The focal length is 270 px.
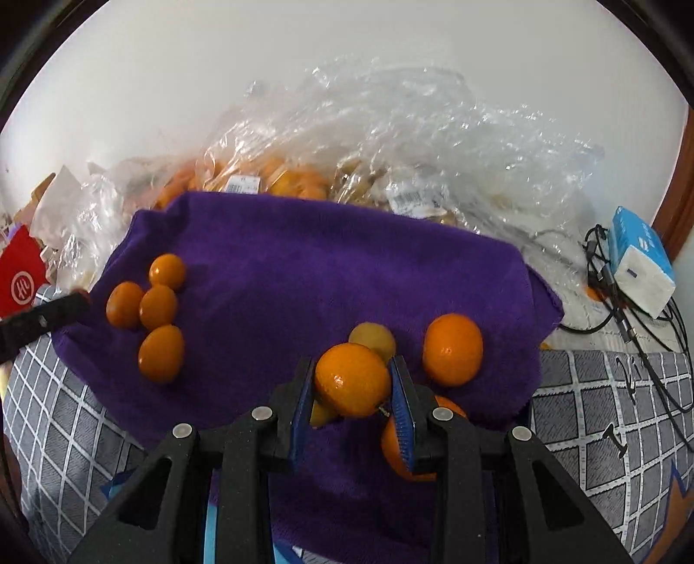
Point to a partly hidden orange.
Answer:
[393, 447]

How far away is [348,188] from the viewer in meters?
0.228

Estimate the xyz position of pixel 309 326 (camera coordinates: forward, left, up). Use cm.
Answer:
(17.2, 2.8, -2.0)

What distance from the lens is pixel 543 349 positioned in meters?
0.153

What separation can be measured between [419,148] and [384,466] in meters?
0.254

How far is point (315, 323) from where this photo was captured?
0.173m

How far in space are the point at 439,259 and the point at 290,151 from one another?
20.0 centimetres

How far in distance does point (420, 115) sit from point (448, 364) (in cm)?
23.9

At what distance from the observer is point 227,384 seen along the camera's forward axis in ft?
0.474

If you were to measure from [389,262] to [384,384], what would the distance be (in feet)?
0.380

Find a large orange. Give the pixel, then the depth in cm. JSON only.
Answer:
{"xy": [352, 380], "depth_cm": 10.0}

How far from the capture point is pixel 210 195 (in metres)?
0.232

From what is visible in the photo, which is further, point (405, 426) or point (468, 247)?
point (468, 247)

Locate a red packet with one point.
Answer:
(20, 278)

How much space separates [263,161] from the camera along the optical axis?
26.0 cm

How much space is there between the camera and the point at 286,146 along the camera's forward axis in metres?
0.259

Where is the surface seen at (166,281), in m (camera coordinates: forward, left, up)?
(0.176, 0.148, 0.011)

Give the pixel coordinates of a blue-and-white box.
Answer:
(642, 265)

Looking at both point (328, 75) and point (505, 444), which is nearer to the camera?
point (505, 444)

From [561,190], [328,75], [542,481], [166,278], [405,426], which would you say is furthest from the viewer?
[328,75]

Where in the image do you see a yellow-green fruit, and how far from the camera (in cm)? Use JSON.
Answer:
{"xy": [374, 336], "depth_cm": 14.0}

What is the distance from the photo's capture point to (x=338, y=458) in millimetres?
118
